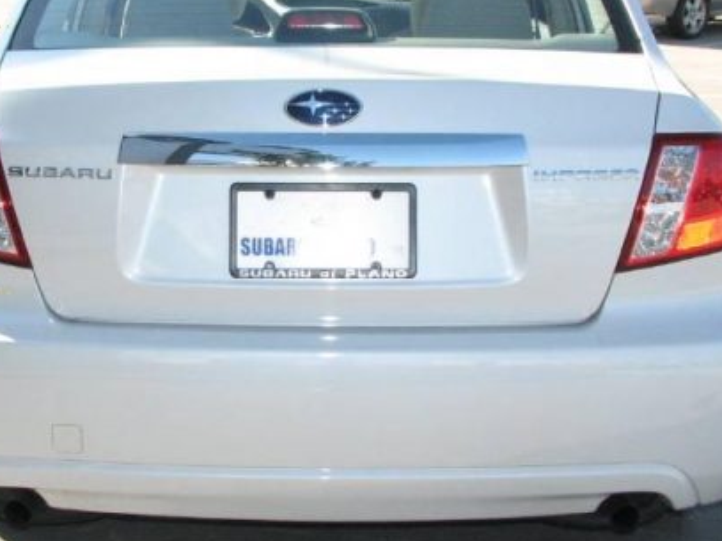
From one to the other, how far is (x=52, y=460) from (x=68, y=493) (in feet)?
0.33

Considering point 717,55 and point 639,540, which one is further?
point 717,55

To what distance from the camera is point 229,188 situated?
2.91 meters

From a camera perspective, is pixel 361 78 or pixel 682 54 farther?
pixel 682 54

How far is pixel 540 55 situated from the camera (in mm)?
3239

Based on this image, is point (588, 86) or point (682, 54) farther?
point (682, 54)

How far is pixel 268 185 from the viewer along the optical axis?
290 centimetres

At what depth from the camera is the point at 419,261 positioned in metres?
2.94

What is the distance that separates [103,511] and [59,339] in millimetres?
404

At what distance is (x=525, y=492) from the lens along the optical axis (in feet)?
9.79

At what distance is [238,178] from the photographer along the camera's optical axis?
2.91 metres

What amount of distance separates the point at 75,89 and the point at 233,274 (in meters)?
0.52

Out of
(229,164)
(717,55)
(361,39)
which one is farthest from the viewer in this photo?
(717,55)

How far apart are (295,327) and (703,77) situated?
40.9 ft

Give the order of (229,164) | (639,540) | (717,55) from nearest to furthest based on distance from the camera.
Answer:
1. (229,164)
2. (639,540)
3. (717,55)

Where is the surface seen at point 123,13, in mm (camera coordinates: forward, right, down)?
(3847, -654, -707)

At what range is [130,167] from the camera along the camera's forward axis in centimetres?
290

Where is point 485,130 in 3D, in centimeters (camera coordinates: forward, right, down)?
(292, 26, -29)

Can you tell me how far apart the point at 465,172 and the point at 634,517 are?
35.9 inches

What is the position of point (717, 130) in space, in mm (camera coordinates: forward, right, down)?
(3102, 784, -308)

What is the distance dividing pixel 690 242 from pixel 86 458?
1.37 metres

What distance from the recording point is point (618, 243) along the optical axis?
2992 millimetres

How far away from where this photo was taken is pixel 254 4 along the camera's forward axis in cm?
478
